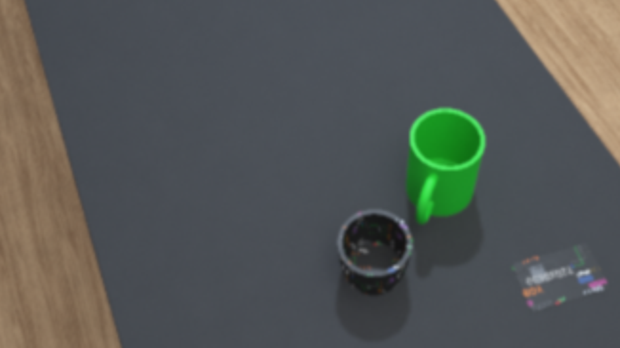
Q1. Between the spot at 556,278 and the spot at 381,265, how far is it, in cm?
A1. 17.9

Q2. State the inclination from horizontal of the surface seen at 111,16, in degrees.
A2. 0

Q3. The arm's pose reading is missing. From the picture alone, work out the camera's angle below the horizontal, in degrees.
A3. 57

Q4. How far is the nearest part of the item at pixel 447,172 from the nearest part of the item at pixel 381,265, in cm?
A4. 1.8

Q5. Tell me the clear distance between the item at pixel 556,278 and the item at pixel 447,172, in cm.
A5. 8.0

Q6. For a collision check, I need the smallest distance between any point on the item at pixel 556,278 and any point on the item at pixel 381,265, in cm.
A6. 11.0

